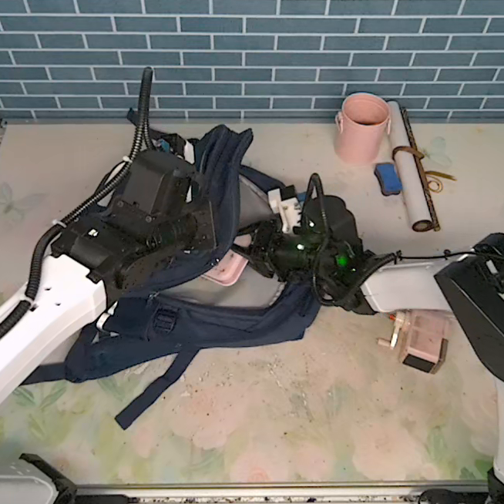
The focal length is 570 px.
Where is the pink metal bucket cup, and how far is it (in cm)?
(363, 124), 108.4 cm
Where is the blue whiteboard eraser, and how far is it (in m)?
(391, 182), 1.122 m
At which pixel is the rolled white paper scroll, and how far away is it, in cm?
(418, 196), 107.8 cm
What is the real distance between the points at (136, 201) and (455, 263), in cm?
33.0
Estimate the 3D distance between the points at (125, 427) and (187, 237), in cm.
34.4
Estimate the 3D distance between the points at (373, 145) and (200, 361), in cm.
54.1
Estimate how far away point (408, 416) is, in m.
0.851
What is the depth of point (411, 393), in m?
0.871
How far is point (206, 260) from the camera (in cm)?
80.7
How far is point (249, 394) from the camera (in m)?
0.869
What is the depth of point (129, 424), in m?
0.840
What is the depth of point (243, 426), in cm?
83.8
